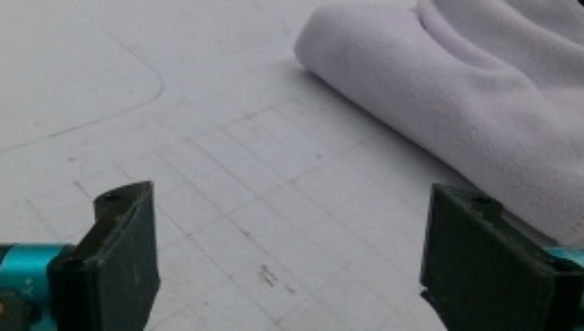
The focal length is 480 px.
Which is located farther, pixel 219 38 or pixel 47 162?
pixel 219 38

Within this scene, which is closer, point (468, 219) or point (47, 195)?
point (468, 219)

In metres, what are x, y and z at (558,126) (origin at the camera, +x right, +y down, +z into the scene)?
(0.120, -0.017, 0.231)

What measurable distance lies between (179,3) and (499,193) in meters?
0.253

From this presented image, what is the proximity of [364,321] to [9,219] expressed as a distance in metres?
0.130

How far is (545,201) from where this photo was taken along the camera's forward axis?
0.699ft

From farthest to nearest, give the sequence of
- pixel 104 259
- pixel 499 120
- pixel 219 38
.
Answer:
pixel 219 38
pixel 499 120
pixel 104 259

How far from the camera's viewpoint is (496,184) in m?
0.226

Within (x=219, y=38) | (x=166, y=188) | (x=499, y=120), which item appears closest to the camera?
(x=166, y=188)

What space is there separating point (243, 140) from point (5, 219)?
0.112 m

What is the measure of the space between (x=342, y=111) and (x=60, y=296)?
0.231 meters

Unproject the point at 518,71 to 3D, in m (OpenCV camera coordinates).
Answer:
(0.111, -0.046, 0.251)

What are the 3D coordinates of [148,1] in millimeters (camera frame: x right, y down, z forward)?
(-103, -117, 339)

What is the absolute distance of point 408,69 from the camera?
0.251 meters

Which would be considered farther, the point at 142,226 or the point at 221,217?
the point at 221,217

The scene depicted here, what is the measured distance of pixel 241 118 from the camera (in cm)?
24.8

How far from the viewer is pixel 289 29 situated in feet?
1.185

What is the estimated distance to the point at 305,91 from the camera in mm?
290

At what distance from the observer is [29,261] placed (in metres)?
0.074

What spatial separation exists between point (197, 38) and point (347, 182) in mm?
150

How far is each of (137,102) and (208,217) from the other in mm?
85

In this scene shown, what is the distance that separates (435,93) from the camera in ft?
0.796

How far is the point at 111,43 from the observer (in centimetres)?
27.7
